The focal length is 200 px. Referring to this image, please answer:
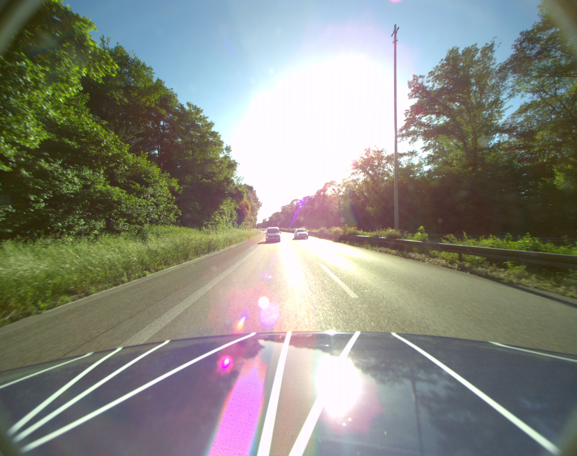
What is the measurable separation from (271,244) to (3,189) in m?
16.8

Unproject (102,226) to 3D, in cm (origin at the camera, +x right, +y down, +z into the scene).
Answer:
(-900, -17, 976)

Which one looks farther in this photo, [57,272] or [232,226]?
[232,226]

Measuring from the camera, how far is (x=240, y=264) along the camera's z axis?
9.99 metres

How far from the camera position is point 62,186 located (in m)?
7.68

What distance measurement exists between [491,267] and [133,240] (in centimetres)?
1577

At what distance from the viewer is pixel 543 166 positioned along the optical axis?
895 inches

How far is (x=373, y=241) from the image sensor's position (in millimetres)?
14294

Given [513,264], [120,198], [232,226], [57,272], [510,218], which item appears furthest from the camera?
[232,226]

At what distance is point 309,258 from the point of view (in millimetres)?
11352

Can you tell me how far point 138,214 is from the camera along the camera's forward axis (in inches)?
479

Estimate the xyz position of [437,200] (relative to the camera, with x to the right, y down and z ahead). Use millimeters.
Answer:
(20663, -4219, 28382)

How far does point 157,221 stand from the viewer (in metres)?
14.8

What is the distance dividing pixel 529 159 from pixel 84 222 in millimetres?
52006

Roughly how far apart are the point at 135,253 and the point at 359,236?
1585 centimetres

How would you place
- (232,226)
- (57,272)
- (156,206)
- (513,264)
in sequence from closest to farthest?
1. (57,272)
2. (513,264)
3. (156,206)
4. (232,226)

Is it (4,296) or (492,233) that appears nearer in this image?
(4,296)

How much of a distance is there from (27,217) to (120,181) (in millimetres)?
5064

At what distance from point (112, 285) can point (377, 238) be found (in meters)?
13.7

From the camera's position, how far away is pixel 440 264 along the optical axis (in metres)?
8.09

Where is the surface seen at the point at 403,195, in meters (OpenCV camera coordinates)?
(22.21, -6.79, 39.56)

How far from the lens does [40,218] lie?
7.36 meters

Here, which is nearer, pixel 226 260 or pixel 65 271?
pixel 65 271
